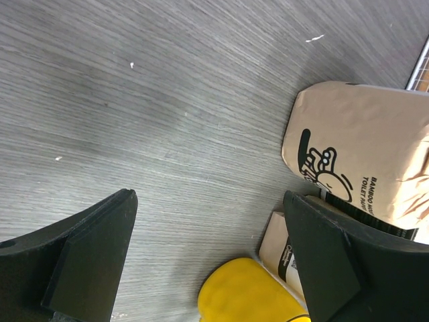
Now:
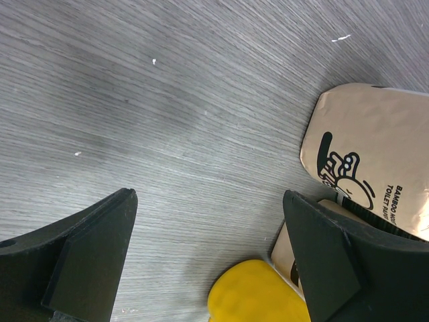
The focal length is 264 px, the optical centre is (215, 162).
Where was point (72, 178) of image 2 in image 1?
[54, 183]
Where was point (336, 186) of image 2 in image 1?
[316, 181]
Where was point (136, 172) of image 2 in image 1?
[119, 175]
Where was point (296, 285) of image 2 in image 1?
[284, 280]
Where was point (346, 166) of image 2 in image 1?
[325, 160]
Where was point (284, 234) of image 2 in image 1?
[270, 231]
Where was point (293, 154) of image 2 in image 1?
[275, 152]
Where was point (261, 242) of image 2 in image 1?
[248, 240]
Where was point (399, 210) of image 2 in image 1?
[375, 200]
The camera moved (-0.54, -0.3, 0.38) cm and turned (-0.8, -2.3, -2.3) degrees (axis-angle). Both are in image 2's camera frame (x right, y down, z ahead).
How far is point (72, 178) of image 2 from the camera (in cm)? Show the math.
Same point in image 1: (54, 183)
Lens distortion: small
With the camera's turn undone = (54, 183) rotated by (0.8, 2.3, 2.3) degrees = (68, 173)
Parallax in y = 173 - 178 = -5 px, too small to triangulate
Depth by eye: about 16.2 cm
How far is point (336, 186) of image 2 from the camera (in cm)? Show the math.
Same point in image 1: (316, 181)
Lens distortion: small
With the camera's turn undone = (316, 181) rotated by (0.8, 2.3, 2.3) degrees = (327, 182)
Parallax in x = 327 - 336 = -9 px, too small to triangulate
Depth by eye: about 22.8 cm
